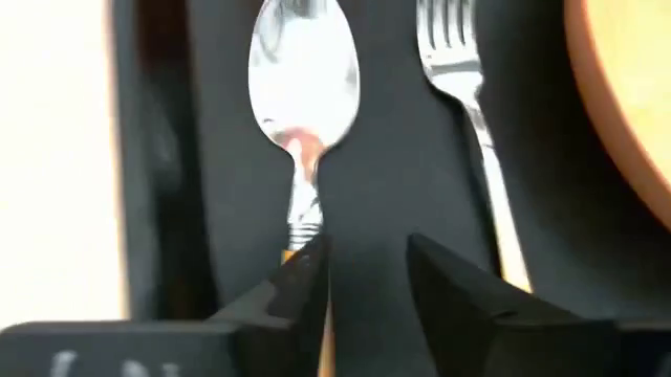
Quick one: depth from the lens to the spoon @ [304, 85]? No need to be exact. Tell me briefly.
Somewhere near 13 cm.
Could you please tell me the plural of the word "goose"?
It's "geese".
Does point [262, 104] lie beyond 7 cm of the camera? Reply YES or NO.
YES
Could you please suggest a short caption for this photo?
Spoon and fork on a dark surface
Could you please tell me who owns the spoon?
Sorry, the photo can't tell me.
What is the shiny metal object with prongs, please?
It is a fork.
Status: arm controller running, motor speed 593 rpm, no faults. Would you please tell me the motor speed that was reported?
The reported motor speed is 593 rpm.
